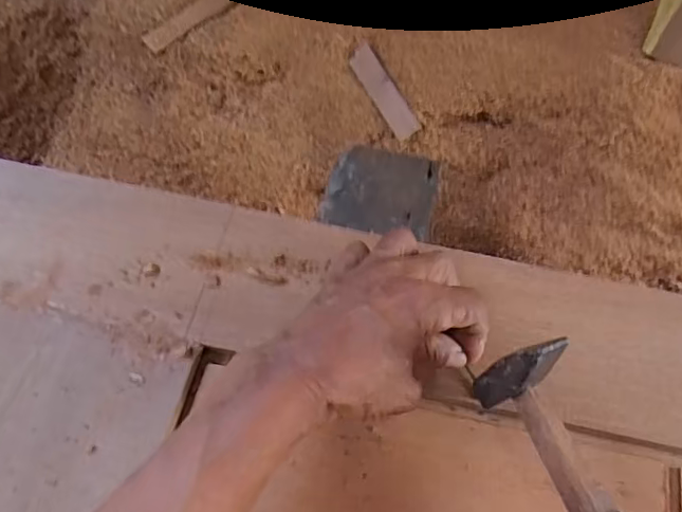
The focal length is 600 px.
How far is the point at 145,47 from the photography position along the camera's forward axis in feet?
2.198

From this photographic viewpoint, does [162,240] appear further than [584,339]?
Yes

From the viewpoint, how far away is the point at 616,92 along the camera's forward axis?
0.507 meters

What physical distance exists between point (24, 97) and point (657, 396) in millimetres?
839

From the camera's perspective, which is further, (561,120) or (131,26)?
(131,26)

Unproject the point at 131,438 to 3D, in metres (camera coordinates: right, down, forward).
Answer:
(-0.123, 0.108, 0.360)

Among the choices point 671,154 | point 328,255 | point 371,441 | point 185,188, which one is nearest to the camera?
point 371,441

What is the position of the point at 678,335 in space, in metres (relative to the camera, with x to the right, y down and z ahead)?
(0.220, 0.052, 0.380)

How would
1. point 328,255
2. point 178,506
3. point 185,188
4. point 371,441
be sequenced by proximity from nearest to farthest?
point 178,506, point 371,441, point 328,255, point 185,188

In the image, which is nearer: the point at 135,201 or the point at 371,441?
the point at 371,441

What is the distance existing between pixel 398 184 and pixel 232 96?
0.259 m

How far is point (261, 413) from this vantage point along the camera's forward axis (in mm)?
282

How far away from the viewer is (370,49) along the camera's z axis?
60.6cm

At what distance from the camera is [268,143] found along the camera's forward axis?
62.1 centimetres

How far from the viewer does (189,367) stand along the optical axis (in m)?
0.381

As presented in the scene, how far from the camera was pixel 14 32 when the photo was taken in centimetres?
79.8

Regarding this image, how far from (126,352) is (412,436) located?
0.188 m

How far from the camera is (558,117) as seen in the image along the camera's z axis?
539 millimetres

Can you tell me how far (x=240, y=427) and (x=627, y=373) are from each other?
0.247m

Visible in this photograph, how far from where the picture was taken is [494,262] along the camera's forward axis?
408 mm

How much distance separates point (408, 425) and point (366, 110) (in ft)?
1.118

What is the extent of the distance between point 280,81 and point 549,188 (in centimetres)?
30.5

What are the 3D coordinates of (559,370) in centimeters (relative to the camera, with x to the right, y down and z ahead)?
(14.0, 7.3, 37.6)
